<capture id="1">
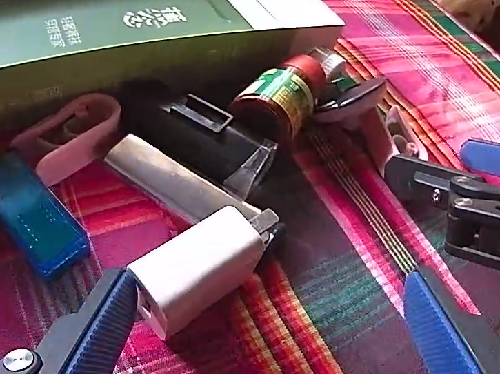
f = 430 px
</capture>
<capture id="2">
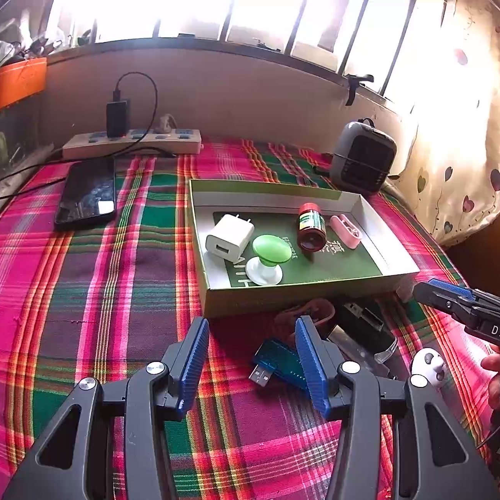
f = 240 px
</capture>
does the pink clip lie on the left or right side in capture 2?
right
